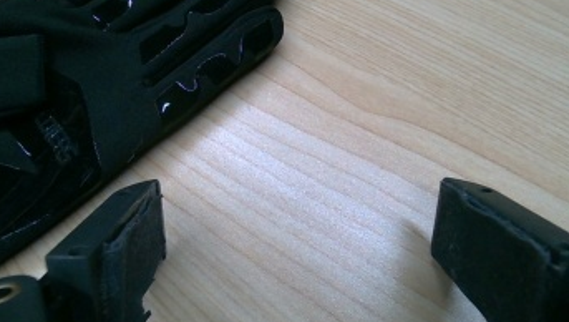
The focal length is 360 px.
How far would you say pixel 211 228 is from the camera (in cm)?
10.5

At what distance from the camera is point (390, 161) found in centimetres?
12.0

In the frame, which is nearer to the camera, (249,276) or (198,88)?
(249,276)

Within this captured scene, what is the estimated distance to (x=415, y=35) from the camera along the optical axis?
0.15m

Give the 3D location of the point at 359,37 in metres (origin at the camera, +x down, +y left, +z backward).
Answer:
(-0.050, -0.030, -0.150)

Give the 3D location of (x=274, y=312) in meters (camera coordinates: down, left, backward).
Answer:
(0.040, 0.003, -0.094)

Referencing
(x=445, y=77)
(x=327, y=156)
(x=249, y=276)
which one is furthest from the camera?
(x=445, y=77)

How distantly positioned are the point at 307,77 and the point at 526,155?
0.259ft

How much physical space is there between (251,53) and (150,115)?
4.3 centimetres

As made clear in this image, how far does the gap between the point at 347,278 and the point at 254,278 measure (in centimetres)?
2.6

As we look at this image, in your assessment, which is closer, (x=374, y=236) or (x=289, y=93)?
(x=374, y=236)

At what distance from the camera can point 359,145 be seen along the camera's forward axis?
0.12m

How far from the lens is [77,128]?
0.371 ft

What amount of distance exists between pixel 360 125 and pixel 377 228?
0.124 ft

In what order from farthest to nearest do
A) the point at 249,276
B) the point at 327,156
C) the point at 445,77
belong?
1. the point at 445,77
2. the point at 327,156
3. the point at 249,276

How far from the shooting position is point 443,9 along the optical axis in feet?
0.53

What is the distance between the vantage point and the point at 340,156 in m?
0.12

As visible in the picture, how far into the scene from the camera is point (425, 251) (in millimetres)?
105

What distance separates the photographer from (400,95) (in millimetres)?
135

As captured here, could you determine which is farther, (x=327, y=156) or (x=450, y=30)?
(x=450, y=30)

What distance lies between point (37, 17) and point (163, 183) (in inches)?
3.12

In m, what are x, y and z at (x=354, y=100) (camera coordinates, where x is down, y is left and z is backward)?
(-0.022, -0.025, -0.133)

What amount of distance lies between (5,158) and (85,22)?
0.186 feet
